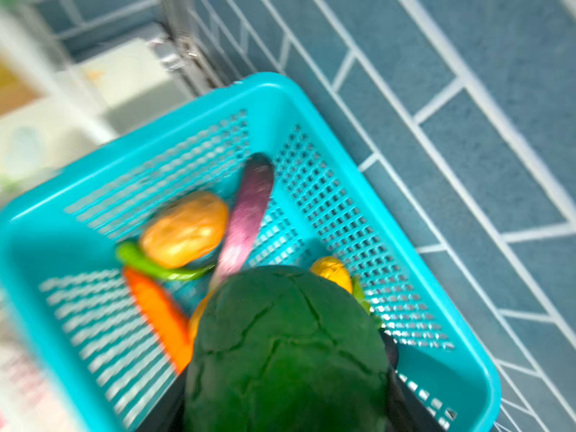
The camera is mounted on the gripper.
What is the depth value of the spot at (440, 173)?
In camera coordinates, the spot at (440, 173) has a depth of 17.8 cm.

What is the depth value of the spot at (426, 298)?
In camera coordinates, the spot at (426, 298) has a depth of 22.5 cm.

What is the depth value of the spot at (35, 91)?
In camera coordinates, the spot at (35, 91) has a depth of 13.2 cm.

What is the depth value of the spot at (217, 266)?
In camera coordinates, the spot at (217, 266) has a depth of 26.2 cm.

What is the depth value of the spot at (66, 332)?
In camera coordinates, the spot at (66, 332) has a depth of 16.0 cm.

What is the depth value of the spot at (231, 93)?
In camera coordinates, the spot at (231, 93) has a depth of 21.9 cm.

